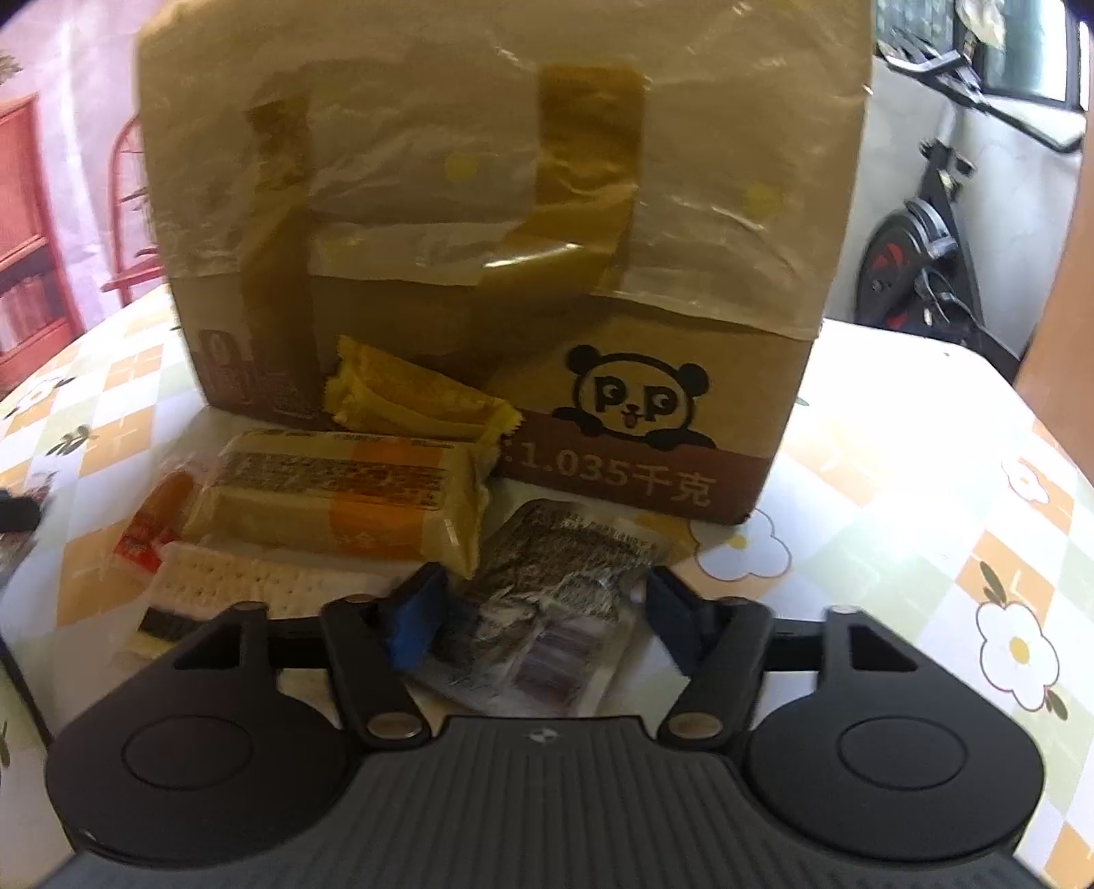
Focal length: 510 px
If a printed copy of the photo were rotated by 180 degrees once, where would the yellow wrapped cake bar be, right or left?
A) right B) left
=> A)
From the camera's view, does putting your hand on the right side of the yellow wrapper and pushing move the yellow wrapper toward the orange sachet located at column 154, row 520?
A) no B) yes
=> B)
If the image is rotated 180 degrees, which side of the yellow wrapper does the orange sachet located at column 154, row 520 end up on: right or left?
A) right B) left
=> A)
Cropping steadily from the left border, which object starts losing pixels first: the cracker packet located at column 273, row 581 or the dark speckled snack pouch?
A) the cracker packet B) the dark speckled snack pouch
=> A)
If the yellow wrapped cake bar slid steadily rightward across the picture while the dark speckled snack pouch stayed put, would their side-to-side gap shrink at first?
A) yes B) no
=> A)
In pixel coordinates with the origin at the top-left and y increasing downward, which has the larger y value: the dark speckled snack pouch or the yellow wrapper?
A) the dark speckled snack pouch B) the yellow wrapper
=> A)
